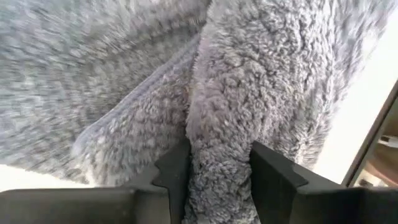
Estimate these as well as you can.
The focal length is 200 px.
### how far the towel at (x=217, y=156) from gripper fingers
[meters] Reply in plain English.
From the end effector fingertips to the towel at (x=217, y=156) it is 0.016 m.

